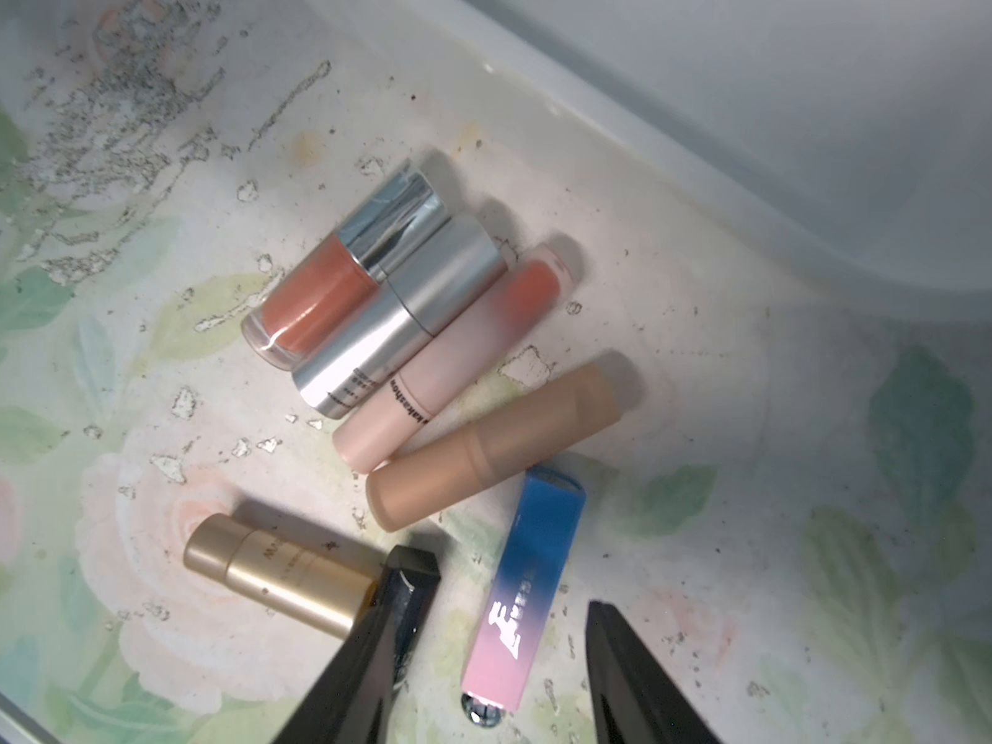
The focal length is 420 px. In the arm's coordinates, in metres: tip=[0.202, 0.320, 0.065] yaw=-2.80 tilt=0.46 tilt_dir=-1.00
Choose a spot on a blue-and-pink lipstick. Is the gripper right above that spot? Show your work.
Blue-and-pink lipstick: at (530, 579)
Where the gripper would land: (494, 558)
Offset right in the picture ≈ 0.011 m
Offset up in the picture ≈ -0.006 m
Picture right, in the arm's axes = (cos(yaw), sin(yaw)) = (cos(-2.80), sin(-2.80)) = (-0.942, -0.335)
Picture up, in the arm's axes = (-sin(yaw), cos(yaw)) = (0.335, -0.942)
Move = offset right × picture right + offset up × picture up = 0.011 × (-0.942, -0.335) + (-0.006) × (0.335, -0.942) = (-0.012, 0.002) m
Goal = tip + move = (0.202, 0.320) + (-0.012, 0.002) = (0.190, 0.322) m
Distance to move = √((-0.012)² + 0.002²) = 0.012 m
Lined up (within 0.02 m)? 0.012 < 0.02, so yes
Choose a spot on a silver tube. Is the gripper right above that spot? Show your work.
Silver tube: at (399, 316)
Where the gripper would land: (494, 558)
Offset right in the picture ≈ -0.029 m
Offset up in the picture ≈ 0.070 m
Picture right, in the arm's axes = (cos(yaw), sin(yaw)) = (cos(-2.80), sin(-2.80)) = (-0.942, -0.335)
Picture up, in the arm's axes = (-sin(yaw), cos(yaw)) = (0.335, -0.942)
Move = offset right × picture right + offset up × picture up = -0.029 × (-0.942, -0.335) + 0.070 × (0.335, -0.942) = (0.051, -0.056) m
Goal = tip + move = (0.202, 0.320) + (0.051, -0.056) = (0.253, 0.264) m
Distance to move = √(0.051² + (-0.056)²) = 0.076 m
Lined up (within 0.02 m)? 0.076 ≥ 0.02, so no
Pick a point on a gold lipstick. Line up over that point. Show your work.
Gold lipstick: at (278, 573)
Where the gripper would land: (494, 558)
Offset right in the picture ≈ -0.074 m
Offset up in the picture ≈ -0.010 m
Picture right, in the arm's axes = (cos(yaw), sin(yaw)) = (cos(-2.80), sin(-2.80)) = (-0.942, -0.335)
Picture up, in the arm's axes = (-sin(yaw), cos(yaw)) = (0.335, -0.942)
Move = offset right × picture right + offset up × picture up = -0.074 × (-0.942, -0.335) + (-0.010) × (0.335, -0.942) = (0.066, 0.034) m
Goal = tip + move = (0.202, 0.320) + (0.066, 0.034) = (0.268, 0.354) m
Distance to move = √(0.066² + 0.034²) = 0.074 m
Lined up before the move (within 0.02 m)? 0.074 ≥ 0.02, so no
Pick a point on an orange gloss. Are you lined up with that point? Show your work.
Orange gloss: at (343, 283)
Where the gripper would land: (494, 558)
Offset right in the picture ≈ -0.048 m
Offset up in the picture ≈ 0.080 m
Picture right, in the arm's axes = (cos(yaw), sin(yaw)) = (cos(-2.80), sin(-2.80)) = (-0.942, -0.335)
Picture up, in the arm's axes = (-sin(yaw), cos(yaw)) = (0.335, -0.942)
Move = offset right × picture right + offset up × picture up = -0.048 × (-0.942, -0.335) + 0.080 × (0.335, -0.942) = (0.072, -0.059) m
Goal = tip + move = (0.202, 0.320) + (0.072, -0.059) = (0.274, 0.261) m
Distance to move = √(0.072² + (-0.059)²) = 0.093 m
Lined up (within 0.02 m)? 0.093 ≥ 0.02, so no
